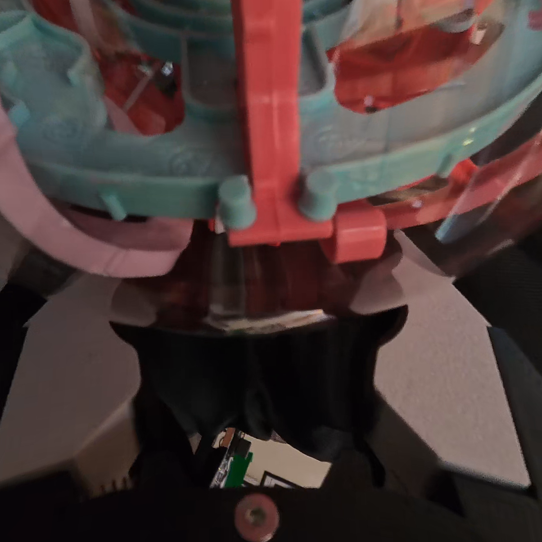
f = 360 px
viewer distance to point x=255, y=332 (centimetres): 8.7
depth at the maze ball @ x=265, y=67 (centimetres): 3.8
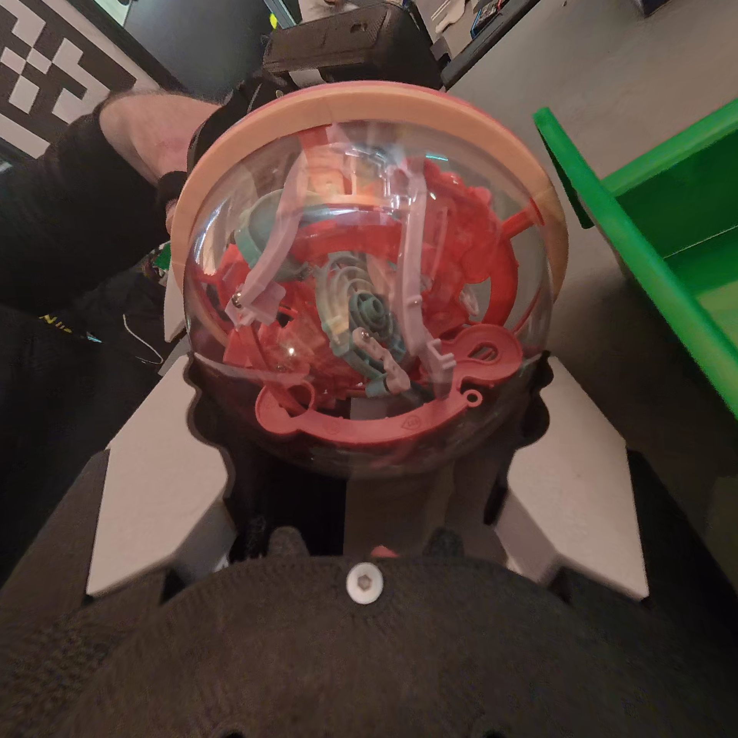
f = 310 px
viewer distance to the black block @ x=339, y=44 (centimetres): 13.8
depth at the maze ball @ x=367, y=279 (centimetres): 9.1
